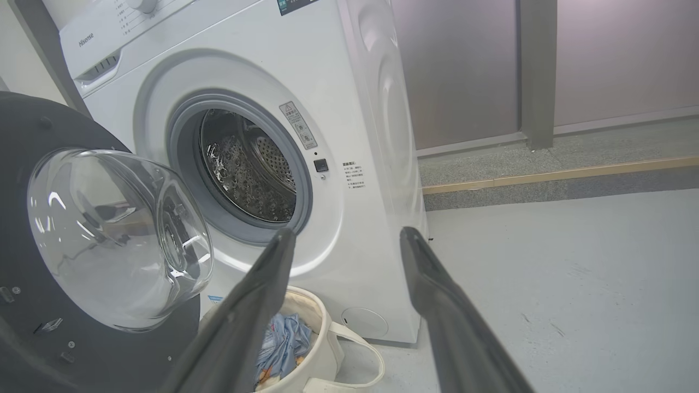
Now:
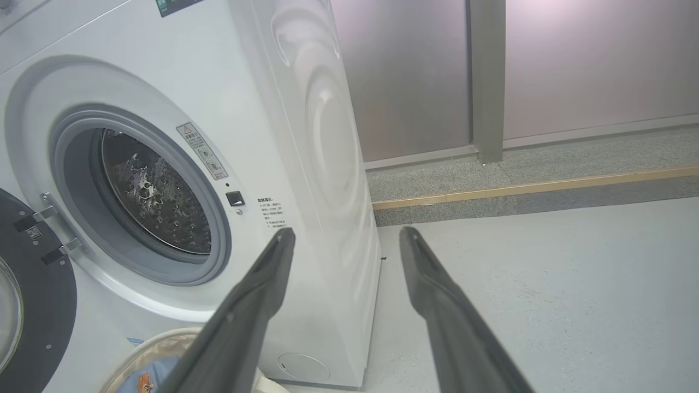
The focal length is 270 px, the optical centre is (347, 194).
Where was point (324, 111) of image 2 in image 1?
[389, 94]
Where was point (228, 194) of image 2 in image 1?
[315, 161]
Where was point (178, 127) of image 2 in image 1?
[280, 106]
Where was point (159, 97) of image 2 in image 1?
[269, 81]
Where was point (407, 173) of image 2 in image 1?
[453, 160]
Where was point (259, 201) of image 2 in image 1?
[343, 165]
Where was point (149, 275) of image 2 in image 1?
[238, 235]
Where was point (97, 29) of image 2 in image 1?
[226, 27]
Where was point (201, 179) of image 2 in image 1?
[294, 149]
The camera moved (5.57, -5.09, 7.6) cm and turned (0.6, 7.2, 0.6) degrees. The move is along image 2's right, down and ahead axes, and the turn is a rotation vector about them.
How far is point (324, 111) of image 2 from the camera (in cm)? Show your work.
Same point in image 1: (389, 94)
Lens distortion: small
Without the rotation = (389, 94) rotated by (-0.6, -7.2, -0.6) degrees = (354, 98)
Parallax in x = 354 − 324 = 30 px
Pixels from centre = 354 − 347 = 7 px
Depth = (focal length × move right − pixels from centre × move ahead) ÷ parallax = (270 × 5.57 − 7 × 7.6) ÷ 30 = (1503.9 − 53.2) ÷ 30 = 1450.7 ÷ 30 = 48.4 cm
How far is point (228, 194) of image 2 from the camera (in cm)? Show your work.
Same point in image 1: (315, 161)
Lens distortion: small
Without the rotation = (315, 161) rotated by (-0.6, -7.2, -0.6) degrees = (280, 164)
Parallax in x = 280 − 228 = 52 px
Pixels from centre = 280 − 347 = -67 px
Depth = (focal length × move right − pixels from centre × move ahead) ÷ parallax = (270 × 5.57 − (-67) × 7.6) ÷ 52 = (1503.9 − (-509.2)) ÷ 52 = 2013.1 ÷ 52 = 38.7 cm
